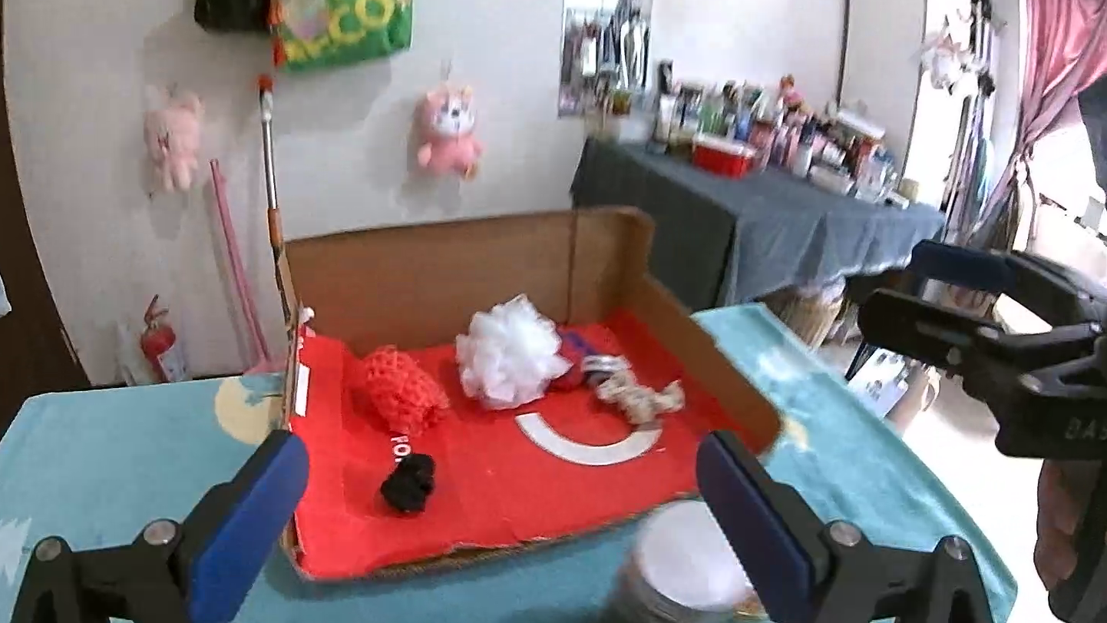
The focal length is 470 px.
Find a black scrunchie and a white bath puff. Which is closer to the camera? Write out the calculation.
Black scrunchie: at (410, 482), depth ≈ 30.7 cm
White bath puff: at (510, 359), depth ≈ 38.8 cm
Compare the depths: 30.7 < 38.8
Answer: black scrunchie
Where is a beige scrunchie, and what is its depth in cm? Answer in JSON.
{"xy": [640, 400], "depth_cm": 39.1}
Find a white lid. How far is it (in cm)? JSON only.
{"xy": [669, 588], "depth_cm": 15.3}
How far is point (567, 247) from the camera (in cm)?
47.8
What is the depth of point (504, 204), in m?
1.405
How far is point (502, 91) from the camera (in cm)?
123.0
